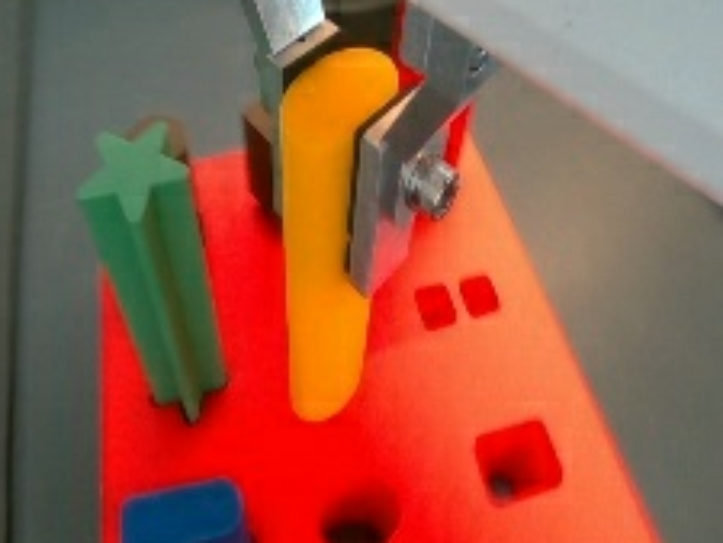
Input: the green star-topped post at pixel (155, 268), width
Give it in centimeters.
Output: Around 3.3 centimeters
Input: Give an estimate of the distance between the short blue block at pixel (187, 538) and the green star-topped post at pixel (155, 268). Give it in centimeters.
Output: Around 6.7 centimeters
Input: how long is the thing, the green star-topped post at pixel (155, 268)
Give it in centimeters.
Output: Around 10.1 centimeters
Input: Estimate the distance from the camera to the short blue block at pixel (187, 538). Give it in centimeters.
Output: Around 16.1 centimeters
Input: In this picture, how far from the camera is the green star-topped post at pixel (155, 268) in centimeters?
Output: Around 16.8 centimeters
